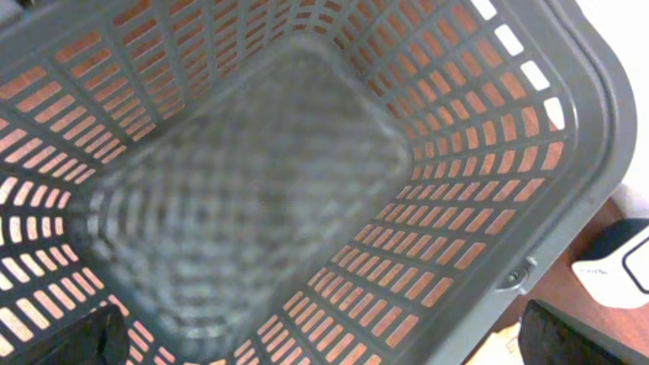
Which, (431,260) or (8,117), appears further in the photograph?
(431,260)

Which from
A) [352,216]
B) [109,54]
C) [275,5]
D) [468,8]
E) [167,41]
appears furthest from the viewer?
[352,216]

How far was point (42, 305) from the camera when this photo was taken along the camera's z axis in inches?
11.76

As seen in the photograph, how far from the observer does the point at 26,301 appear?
11.62 inches

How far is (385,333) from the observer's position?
0.272 meters

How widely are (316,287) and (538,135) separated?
25.7 cm

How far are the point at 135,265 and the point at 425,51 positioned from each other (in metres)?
0.365

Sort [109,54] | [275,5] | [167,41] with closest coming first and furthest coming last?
[109,54] < [167,41] < [275,5]

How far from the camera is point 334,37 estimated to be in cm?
47.3

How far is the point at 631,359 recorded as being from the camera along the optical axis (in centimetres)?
6.8

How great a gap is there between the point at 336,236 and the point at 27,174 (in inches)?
11.92

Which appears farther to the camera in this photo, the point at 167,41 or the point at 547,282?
the point at 547,282

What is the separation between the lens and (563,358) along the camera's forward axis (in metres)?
0.079

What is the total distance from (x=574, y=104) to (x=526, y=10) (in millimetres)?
78

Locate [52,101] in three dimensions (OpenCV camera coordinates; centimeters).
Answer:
(-17.6, -5.2, 25.9)

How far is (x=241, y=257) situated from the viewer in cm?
44.6

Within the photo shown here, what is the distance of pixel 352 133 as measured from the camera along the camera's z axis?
1.618 feet

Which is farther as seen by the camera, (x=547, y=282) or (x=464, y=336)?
(x=547, y=282)

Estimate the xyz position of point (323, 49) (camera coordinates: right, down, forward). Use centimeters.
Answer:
(0.0, -16.1, 48.7)

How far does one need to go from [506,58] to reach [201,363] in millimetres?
412

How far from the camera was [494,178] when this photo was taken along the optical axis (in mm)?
353

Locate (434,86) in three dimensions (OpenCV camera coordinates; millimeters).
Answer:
(112, -97, 405)

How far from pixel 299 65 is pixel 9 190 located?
1.024 feet
